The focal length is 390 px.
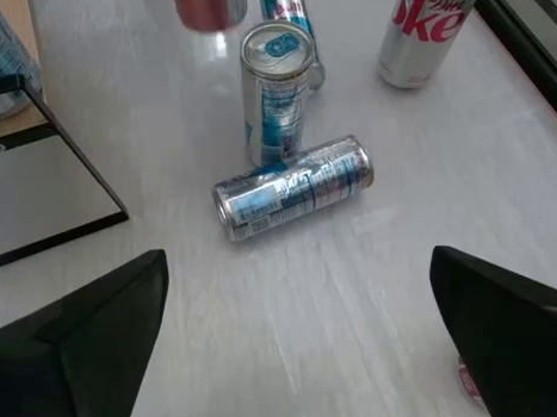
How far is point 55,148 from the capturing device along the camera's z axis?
0.793ft

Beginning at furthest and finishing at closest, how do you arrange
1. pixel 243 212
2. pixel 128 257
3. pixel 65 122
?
pixel 65 122 → pixel 128 257 → pixel 243 212

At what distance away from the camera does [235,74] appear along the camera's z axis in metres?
0.429

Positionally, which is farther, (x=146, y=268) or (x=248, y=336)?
(x=248, y=336)

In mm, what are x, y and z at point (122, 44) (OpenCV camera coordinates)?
(-183, -192, 443)

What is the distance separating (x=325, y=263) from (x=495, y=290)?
10.19 inches

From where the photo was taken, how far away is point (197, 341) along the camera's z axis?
312 millimetres

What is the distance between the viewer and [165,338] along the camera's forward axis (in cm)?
31.2

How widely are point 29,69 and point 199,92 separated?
213 millimetres

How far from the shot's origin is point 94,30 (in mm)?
451

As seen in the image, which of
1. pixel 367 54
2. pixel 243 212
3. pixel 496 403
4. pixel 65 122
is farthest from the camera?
pixel 367 54

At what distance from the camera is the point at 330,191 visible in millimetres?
329

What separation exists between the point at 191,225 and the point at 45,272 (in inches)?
5.24

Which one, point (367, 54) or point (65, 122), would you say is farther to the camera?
point (367, 54)

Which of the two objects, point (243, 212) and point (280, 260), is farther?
point (280, 260)

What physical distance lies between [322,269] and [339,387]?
95 mm

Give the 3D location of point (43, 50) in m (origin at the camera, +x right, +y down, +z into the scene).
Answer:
(-0.275, -0.185, 0.436)

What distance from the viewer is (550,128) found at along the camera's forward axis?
40.9cm

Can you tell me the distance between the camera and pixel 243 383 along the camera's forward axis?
30.0 centimetres

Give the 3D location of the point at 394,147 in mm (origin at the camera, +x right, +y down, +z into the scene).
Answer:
(117, -62, 395)

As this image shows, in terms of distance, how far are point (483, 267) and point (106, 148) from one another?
1.223ft

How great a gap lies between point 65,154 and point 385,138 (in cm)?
29.4

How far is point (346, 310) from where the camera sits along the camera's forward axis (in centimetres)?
32.6
